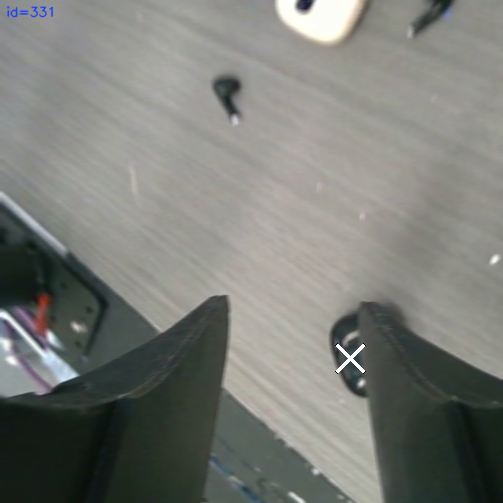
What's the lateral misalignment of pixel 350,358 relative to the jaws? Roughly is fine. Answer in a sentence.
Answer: With respect to the gripper tips, the lateral displacement of pixel 350,358 is 3 cm right.
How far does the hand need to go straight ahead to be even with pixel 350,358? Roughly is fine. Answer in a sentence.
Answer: The axial distance from the jaws to pixel 350,358 is 4 cm.
